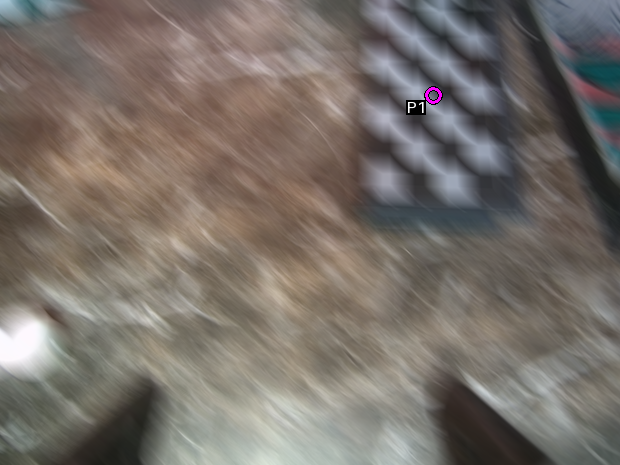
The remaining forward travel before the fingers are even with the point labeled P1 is 0.215 m.
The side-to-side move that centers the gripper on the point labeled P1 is 0.129 m right.
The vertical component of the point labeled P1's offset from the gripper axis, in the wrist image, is 0.081 m up.
